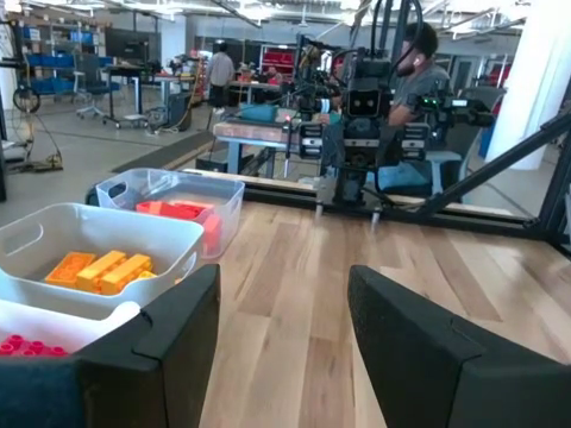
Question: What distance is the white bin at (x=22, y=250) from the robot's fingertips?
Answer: 0.400 m.

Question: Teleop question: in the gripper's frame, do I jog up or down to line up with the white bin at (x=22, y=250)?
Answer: Down.

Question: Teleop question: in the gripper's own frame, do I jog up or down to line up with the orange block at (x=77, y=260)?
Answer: Down.

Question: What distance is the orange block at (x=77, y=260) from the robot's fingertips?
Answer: 0.397 m.

